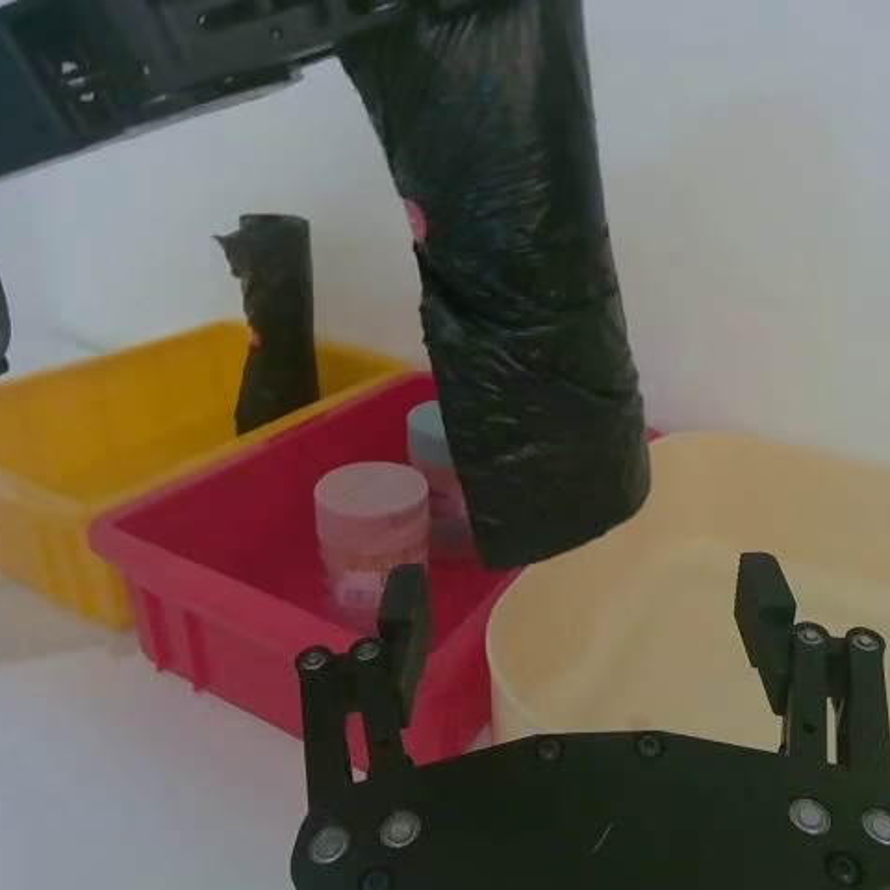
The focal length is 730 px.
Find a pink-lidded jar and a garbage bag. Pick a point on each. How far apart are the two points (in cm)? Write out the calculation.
Pink-lidded jar: at (371, 505), depth ≈ 30.5 cm
Garbage bag: at (479, 97), depth ≈ 14.5 cm
Offset across the image ≈ 11.1 cm
Depth offset = 30.5 - 14.5 = 16.0 cm
Straight-line distance = sqrt(offset across the image^2 + depth offset^2) = sqrt(11.1^2 + 16.0^2) = 19.5 cm
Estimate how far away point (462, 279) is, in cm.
16.4
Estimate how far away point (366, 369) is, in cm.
50.0
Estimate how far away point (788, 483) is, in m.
0.394
